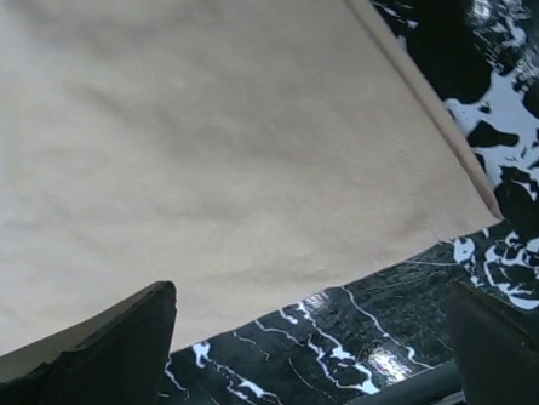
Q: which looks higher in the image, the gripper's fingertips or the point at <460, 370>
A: the gripper's fingertips
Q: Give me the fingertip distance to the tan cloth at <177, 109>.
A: ~3.6 in
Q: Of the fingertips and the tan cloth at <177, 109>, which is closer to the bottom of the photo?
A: the fingertips
